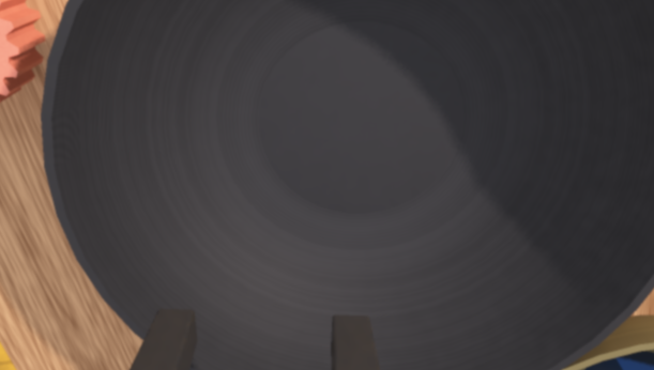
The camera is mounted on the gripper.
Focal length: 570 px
Operator: Please report the distance between the lens and the spot at [161, 107]. No need to be exact.
Robot: 19 centimeters
Operator: Give me the depth of the bowl at pixel [381, 152]. No need to be exact.
Robot: 21 centimeters
Operator: How far away from the viewer does the spot at [340, 47] sit? No need to be exact.
Robot: 20 centimeters
